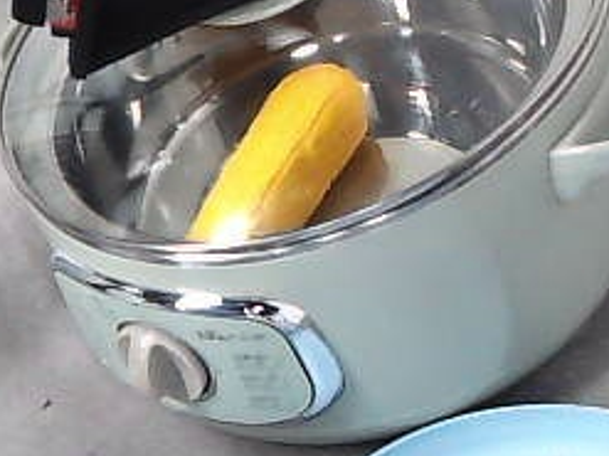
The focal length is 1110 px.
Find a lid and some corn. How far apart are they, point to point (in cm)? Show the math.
Lid: pixel (467, 1), depth ≈ 47.3 cm
Corn: pixel (311, 122), depth ≈ 46.4 cm
Gap across the image ≈ 8.5 cm
Depth gap = 47.3 − 46.4 = 0.9 cm
Distance = √(gap across the image² + depth gap²) = √(8.5² + 0.9²) = 8.5 cm
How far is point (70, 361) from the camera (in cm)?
55.2
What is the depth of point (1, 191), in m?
0.658
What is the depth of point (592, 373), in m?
0.445
